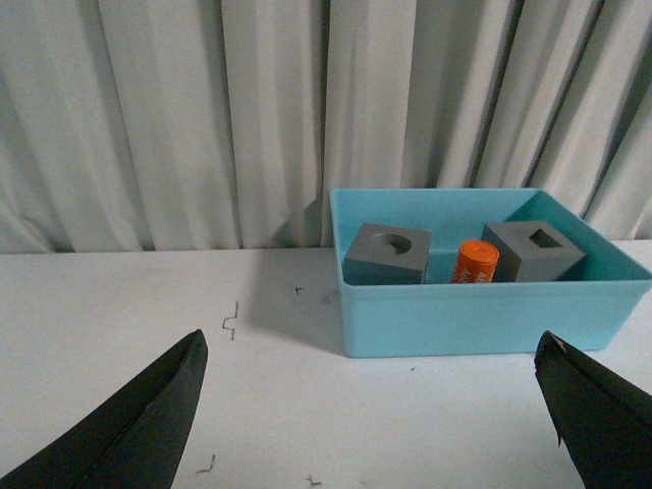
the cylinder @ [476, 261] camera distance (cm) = 44.3
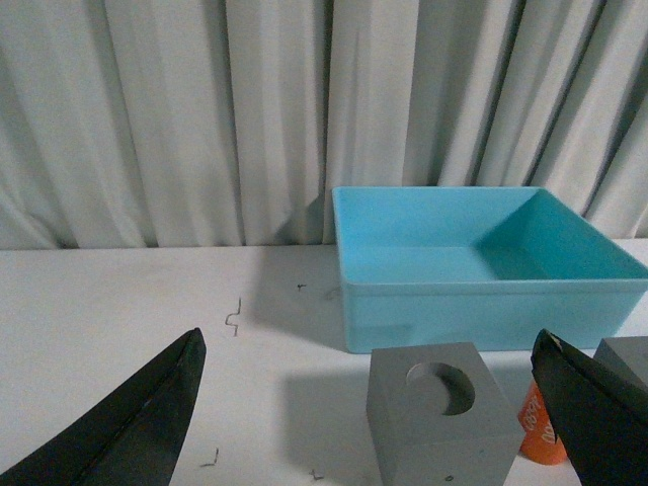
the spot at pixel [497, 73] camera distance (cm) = 52.6
